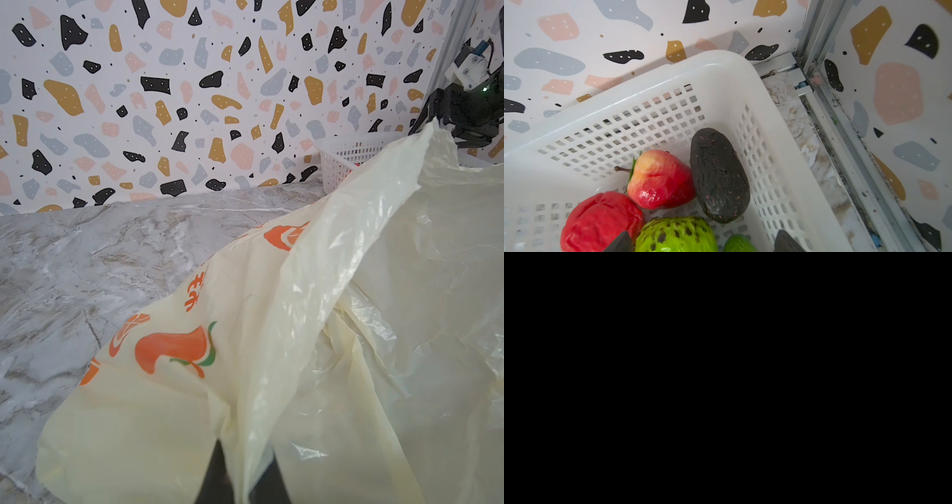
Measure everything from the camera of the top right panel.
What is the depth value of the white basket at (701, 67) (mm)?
152 mm
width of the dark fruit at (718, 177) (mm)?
48 mm
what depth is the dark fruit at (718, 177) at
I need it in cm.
17 cm
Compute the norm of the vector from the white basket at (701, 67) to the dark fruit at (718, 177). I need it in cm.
9 cm
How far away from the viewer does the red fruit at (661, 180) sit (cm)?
18 cm
